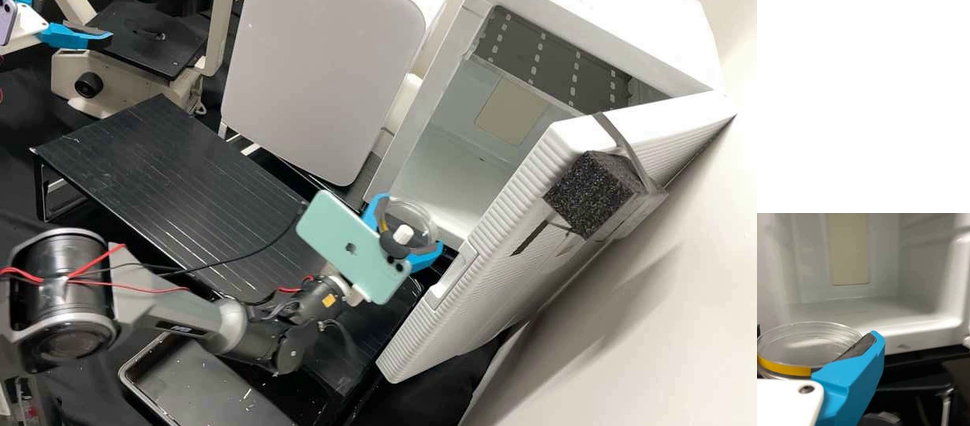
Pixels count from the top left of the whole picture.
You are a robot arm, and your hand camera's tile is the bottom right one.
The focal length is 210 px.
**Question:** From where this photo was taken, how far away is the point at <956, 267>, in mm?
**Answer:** 299 millimeters

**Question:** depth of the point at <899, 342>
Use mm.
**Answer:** 276 millimeters

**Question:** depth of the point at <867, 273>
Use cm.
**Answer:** 48.6 centimeters

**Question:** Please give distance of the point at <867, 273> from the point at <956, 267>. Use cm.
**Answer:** 22.8 centimeters

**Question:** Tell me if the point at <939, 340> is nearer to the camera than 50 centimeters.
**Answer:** Yes

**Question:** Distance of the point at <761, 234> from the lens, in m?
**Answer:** 0.228 meters

